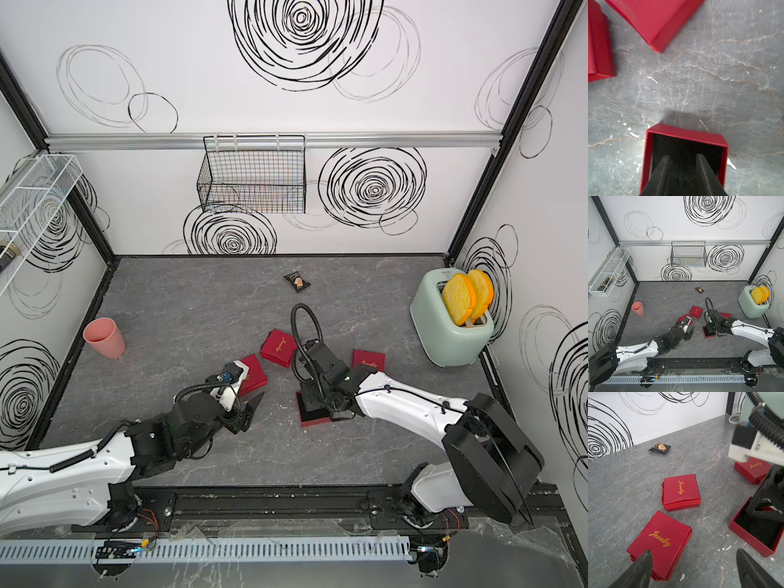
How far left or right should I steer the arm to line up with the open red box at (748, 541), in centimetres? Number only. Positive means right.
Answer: +10.7
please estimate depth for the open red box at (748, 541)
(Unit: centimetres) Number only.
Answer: 21.5
